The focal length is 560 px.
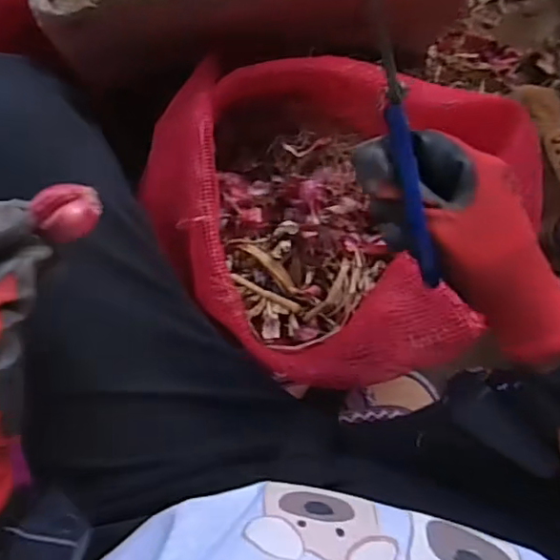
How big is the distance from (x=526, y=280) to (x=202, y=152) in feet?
0.91

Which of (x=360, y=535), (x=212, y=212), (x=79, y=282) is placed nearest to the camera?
(x=360, y=535)

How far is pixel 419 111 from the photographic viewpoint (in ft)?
1.65

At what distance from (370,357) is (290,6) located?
32.6cm

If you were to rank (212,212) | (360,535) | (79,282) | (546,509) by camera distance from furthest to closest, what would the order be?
(212,212) → (546,509) → (79,282) → (360,535)

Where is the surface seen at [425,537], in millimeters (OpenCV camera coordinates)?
(74, 136, 331)

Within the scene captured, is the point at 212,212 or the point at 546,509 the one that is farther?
the point at 212,212

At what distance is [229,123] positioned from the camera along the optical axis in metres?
0.59

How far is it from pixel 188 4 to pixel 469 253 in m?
0.36

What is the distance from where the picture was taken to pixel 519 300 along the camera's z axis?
1.105ft

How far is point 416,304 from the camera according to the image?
0.49 meters

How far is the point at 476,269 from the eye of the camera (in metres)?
0.34

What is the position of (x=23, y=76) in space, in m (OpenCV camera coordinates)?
(-0.166, -0.132, 0.333)

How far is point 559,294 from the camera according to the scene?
345mm

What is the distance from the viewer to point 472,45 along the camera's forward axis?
83.9 cm

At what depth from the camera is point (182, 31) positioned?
54.2 cm

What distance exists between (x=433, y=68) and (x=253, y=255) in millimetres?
457

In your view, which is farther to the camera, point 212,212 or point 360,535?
point 212,212

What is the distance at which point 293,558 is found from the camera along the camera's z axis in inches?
10.92

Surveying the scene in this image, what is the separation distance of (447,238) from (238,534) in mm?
197

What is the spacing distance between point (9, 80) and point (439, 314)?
0.37m

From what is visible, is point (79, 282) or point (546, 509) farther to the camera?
point (546, 509)

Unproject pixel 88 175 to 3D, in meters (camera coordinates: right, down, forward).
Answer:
(-0.132, -0.072, 0.365)
